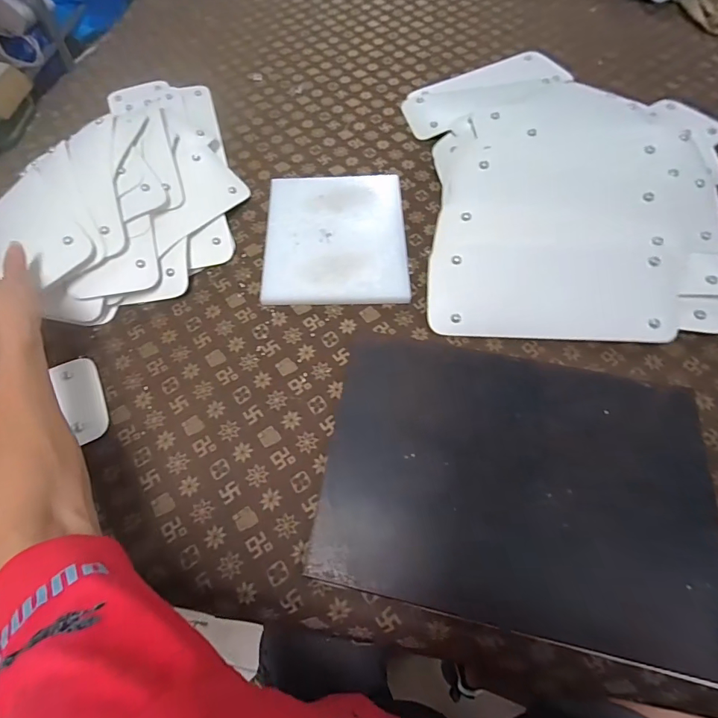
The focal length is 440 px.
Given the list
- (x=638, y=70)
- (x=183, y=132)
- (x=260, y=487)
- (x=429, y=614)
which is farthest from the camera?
(x=638, y=70)

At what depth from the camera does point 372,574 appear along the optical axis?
17.56 inches

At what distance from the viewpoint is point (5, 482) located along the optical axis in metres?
0.303

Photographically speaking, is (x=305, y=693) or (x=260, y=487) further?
(x=305, y=693)

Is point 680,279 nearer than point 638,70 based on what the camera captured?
Yes

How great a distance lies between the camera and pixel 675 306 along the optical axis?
0.599m

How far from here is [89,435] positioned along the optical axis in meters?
0.487

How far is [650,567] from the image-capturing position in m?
0.467

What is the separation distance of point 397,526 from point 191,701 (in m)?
0.299

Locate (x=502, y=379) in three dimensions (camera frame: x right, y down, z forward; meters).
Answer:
(0.169, 0.025, 0.564)

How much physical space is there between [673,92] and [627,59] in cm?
10.3

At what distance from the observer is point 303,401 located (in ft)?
1.753

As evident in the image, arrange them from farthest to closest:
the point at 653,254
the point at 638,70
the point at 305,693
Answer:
the point at 638,70, the point at 653,254, the point at 305,693

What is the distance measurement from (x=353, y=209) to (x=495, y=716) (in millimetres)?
903

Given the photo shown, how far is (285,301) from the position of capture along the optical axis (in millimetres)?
596

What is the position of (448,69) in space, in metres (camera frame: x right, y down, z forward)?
(0.160, -0.548, 0.855)

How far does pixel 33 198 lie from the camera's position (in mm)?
575

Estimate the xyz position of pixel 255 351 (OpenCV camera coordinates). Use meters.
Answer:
(-0.140, -0.010, 0.561)

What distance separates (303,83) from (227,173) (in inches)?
11.68

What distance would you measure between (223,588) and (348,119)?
0.755 metres

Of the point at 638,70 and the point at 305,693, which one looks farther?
the point at 638,70

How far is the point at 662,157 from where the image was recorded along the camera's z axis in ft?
2.145

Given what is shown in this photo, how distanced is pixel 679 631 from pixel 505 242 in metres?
0.443
